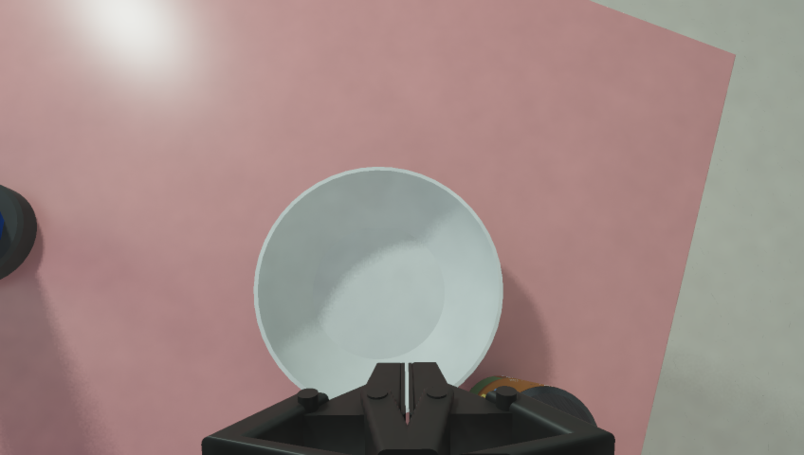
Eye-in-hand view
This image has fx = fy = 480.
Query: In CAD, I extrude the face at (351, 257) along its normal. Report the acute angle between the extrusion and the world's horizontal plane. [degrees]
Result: 90
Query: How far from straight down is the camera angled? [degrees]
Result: 14
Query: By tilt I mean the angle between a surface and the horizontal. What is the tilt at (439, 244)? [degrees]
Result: 39
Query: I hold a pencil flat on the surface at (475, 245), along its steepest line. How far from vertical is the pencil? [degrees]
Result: 29
